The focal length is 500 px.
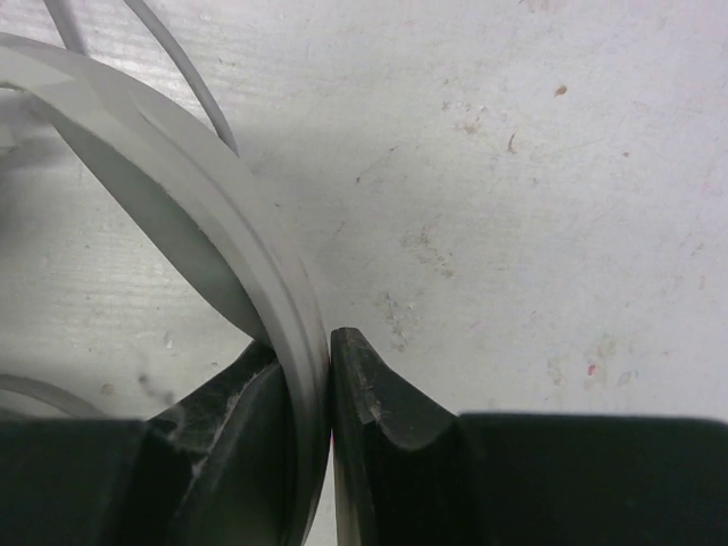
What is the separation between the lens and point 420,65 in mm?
190

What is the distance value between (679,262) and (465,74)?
5.50 inches

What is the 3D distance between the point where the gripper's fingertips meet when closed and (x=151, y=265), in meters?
0.077

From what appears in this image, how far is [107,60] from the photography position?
0.161 m

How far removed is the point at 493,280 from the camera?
222 millimetres

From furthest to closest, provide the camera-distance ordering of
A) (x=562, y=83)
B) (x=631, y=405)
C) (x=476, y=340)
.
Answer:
(x=631, y=405) → (x=476, y=340) → (x=562, y=83)

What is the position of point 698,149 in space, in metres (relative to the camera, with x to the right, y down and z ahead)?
(0.148, -0.055, 0.231)

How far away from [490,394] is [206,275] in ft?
0.565

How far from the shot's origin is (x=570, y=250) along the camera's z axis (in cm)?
22.8

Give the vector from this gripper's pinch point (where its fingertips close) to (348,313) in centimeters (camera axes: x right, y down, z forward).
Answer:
(0.9, -0.1, 6.1)

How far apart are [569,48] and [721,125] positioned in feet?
0.277

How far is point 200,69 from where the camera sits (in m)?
0.170

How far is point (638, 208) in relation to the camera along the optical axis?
9.10 inches

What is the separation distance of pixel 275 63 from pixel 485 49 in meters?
0.081

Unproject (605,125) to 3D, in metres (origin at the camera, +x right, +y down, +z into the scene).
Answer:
(0.101, -0.062, 0.216)

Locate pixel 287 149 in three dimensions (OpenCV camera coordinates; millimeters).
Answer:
(-29, -47, 185)

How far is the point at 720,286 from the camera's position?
0.835ft

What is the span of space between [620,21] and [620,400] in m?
0.176

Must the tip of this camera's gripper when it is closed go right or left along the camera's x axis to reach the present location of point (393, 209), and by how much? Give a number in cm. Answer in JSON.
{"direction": "right", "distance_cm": 2.8}

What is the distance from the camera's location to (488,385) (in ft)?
0.775

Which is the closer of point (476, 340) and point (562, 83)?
point (562, 83)

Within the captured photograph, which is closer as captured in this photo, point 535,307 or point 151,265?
point 151,265

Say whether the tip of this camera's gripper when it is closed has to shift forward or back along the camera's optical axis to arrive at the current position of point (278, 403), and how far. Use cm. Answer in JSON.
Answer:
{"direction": "back", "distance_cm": 5.0}

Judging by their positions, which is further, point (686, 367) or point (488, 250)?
point (686, 367)

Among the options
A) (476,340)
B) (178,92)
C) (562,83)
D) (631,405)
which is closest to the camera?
(178,92)

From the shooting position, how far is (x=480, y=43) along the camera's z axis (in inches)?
7.63

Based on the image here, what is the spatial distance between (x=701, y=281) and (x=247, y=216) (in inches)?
9.40
